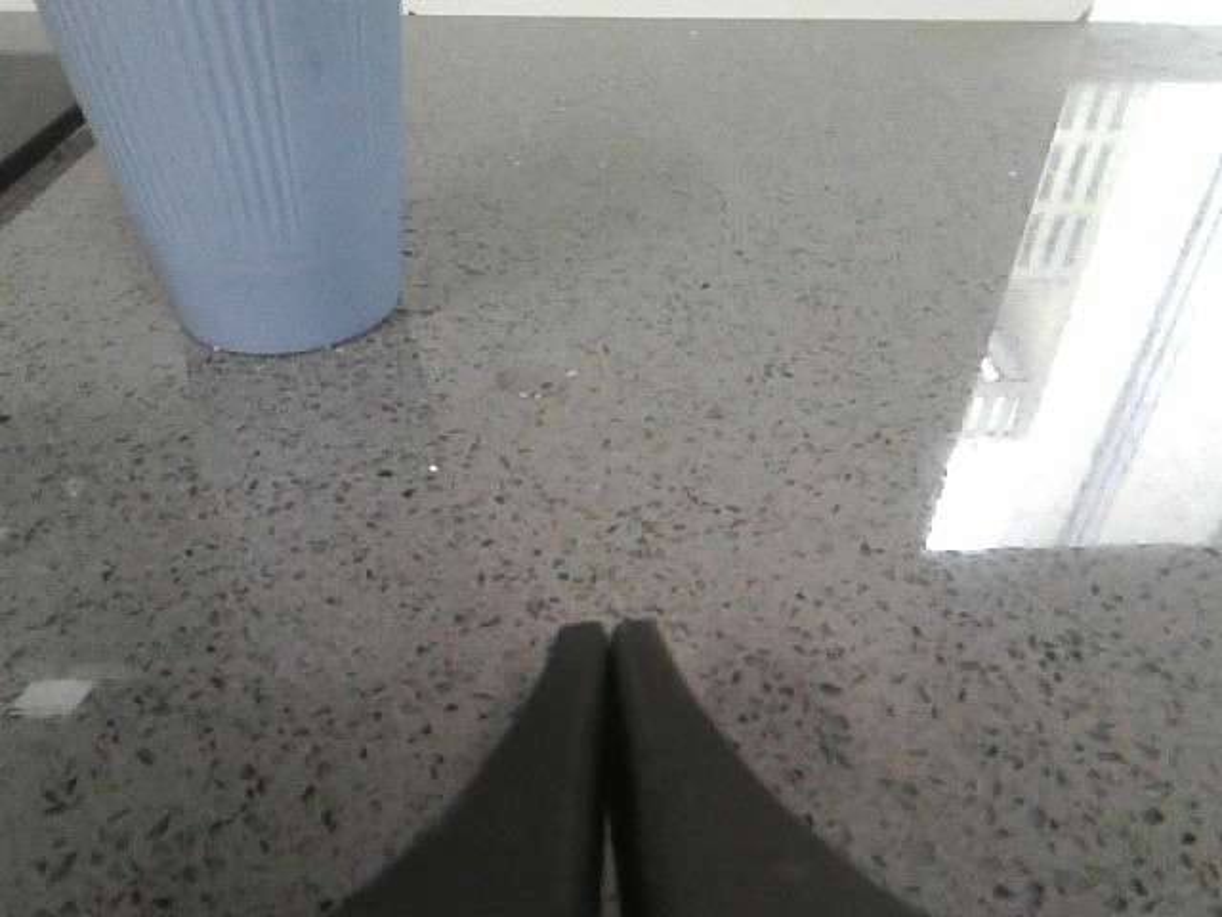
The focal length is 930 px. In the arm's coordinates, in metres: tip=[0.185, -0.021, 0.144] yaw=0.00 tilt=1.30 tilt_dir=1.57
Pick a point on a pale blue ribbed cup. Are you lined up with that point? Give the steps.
Pale blue ribbed cup: at (243, 115)
Going straight down, the gripper lands at: (627, 838)
Error right in the image ≈ -0.072 m
Error up in the image ≈ 0.116 m
Image right, in the arm's axes = (cos(yaw), sin(yaw)) = (cos(0.00), sin(0.00)) = (1.000, 0.000)
Image up, in the arm's axes = (-sin(yaw), cos(yaw)) = (0.000, 1.000)
Move = error right × image right + error up × image up = -0.072 × (1.000, 0.000) + 0.116 × (0.000, 1.000) = (-0.072, 0.116) m
Goal = tip + move = (0.185, -0.021) + (-0.072, 0.116) = (0.113, 0.095) m
Length of the move = √((-0.072)² + 0.116²) = 0.137 m
Lined up (within 0.02 m)? 0.137 ≥ 0.02, so no
